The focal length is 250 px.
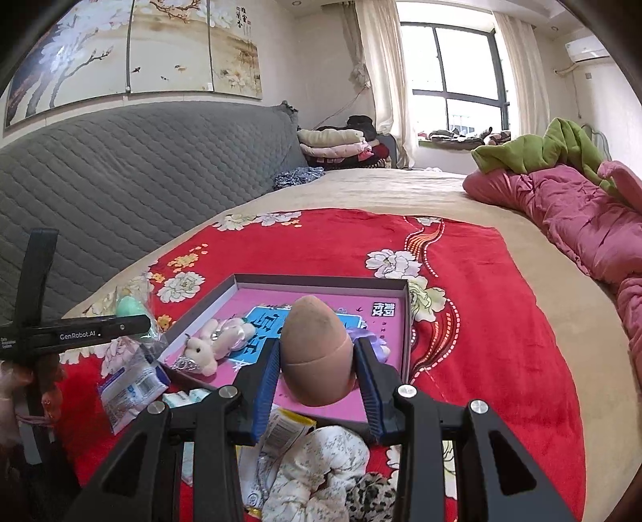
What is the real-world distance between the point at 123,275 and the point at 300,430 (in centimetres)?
68.1

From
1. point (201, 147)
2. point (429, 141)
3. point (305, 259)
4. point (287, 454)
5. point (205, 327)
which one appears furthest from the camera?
point (429, 141)

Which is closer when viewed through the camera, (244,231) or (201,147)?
(244,231)

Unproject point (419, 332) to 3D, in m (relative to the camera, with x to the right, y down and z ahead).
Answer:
(0.126, 0.063, 0.285)

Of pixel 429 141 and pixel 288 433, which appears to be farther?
pixel 429 141

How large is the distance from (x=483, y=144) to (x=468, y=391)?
9.759ft

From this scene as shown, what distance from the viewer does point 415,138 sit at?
6.954ft

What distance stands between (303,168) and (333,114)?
136.4 cm

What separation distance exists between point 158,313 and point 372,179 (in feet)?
4.035

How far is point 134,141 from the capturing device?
0.567 meters

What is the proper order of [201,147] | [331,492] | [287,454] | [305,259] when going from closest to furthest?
[331,492] < [287,454] < [305,259] < [201,147]

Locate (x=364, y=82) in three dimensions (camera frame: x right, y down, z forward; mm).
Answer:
(502, -2157, 1999)

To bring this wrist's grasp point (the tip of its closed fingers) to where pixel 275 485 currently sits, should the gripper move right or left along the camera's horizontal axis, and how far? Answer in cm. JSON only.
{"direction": "left", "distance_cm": 3.2}

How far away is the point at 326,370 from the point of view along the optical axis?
106 millimetres

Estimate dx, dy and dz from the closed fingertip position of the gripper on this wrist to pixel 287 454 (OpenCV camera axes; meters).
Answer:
(-0.024, 0.090, 0.017)

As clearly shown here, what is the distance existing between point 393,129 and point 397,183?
154.1 cm

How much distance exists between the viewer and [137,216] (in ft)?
2.040

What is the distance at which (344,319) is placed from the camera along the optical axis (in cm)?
32.8

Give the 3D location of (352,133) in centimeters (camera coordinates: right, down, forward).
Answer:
(25.6, -113.1, 164.0)

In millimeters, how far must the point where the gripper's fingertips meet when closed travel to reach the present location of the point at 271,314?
243

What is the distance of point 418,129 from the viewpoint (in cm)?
248.4

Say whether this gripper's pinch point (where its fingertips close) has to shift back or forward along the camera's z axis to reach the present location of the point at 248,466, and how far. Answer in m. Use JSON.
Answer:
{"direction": "forward", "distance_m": 0.020}

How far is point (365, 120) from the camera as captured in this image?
226.2cm

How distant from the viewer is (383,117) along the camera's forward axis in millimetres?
2130

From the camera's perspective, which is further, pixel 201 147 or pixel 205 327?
pixel 201 147

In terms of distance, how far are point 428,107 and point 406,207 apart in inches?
118.22

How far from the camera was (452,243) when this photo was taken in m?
0.476
